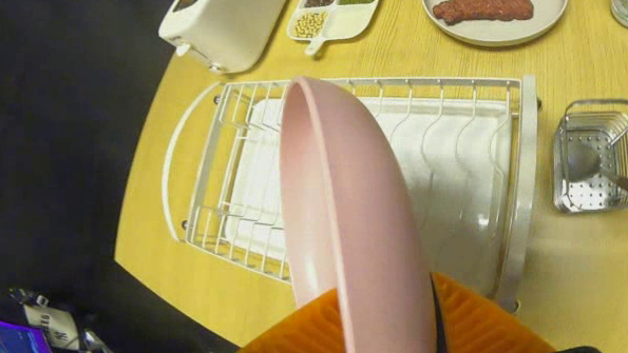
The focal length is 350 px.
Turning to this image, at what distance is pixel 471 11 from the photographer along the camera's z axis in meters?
0.36

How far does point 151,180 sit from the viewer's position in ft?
2.21

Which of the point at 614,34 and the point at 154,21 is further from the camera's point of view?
the point at 154,21

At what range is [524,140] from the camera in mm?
210

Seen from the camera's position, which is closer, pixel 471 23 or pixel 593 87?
pixel 593 87

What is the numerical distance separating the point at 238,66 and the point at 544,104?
1.520 feet

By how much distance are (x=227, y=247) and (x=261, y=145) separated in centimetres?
18.0

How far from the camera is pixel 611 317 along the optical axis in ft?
0.74

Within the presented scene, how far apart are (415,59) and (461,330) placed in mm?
402

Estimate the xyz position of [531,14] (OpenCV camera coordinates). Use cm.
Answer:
(26.2, -23.3, 32.3)

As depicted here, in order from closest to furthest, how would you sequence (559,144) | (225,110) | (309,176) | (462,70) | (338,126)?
(338,126)
(309,176)
(559,144)
(462,70)
(225,110)

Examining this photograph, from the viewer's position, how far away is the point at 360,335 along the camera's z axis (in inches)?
2.98

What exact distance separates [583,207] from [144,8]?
113.0 centimetres

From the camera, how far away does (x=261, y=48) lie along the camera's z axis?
55.0cm

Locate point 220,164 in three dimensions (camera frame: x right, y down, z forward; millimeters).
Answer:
(-155, -19, 554)

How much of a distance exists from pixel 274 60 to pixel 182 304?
1.652 ft

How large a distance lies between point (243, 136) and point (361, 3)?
30.0 cm

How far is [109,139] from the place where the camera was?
928 millimetres

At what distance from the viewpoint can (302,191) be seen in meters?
0.24

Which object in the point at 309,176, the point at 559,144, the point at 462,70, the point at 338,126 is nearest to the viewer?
the point at 338,126

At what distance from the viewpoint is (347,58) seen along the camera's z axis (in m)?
0.47

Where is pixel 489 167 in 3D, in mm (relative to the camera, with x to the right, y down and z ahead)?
(182, -9, 330)

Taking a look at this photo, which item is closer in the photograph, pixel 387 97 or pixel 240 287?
pixel 387 97
